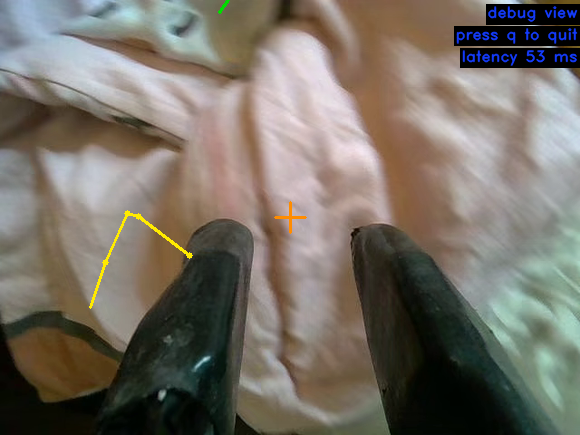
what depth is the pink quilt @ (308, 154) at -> Approximately 0.167 m.
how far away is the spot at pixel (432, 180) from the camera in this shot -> Its depth is about 0.161 m.
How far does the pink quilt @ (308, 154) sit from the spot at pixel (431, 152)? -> Close to 0.056 m.
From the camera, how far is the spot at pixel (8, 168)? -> Roughly 0.208 m from the viewpoint.
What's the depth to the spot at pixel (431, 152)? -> Close to 0.163 m.
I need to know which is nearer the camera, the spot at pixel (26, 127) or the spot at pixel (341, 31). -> The spot at pixel (341, 31) is nearer.
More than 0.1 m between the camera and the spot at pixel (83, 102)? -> Yes.
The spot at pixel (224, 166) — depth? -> Roughly 0.167 m from the viewpoint.
